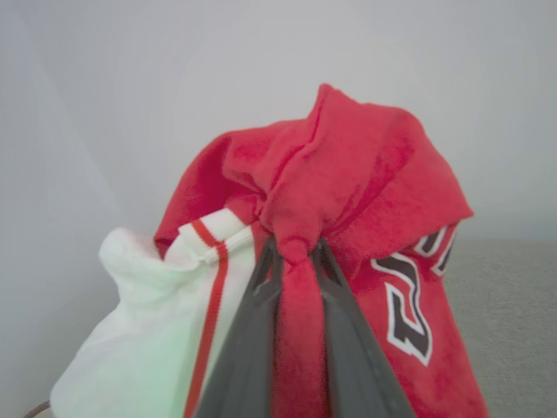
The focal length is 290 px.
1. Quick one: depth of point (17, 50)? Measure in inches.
Maybe 16.7 inches.
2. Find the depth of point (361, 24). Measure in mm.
It's about 367 millimetres away.
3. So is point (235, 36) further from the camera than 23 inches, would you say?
No.
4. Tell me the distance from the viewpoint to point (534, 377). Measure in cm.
It's about 23.2 centimetres away.
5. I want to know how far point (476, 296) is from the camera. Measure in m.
It's about 0.305 metres away.
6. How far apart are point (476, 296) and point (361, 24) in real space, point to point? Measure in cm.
approx 37.3 centimetres
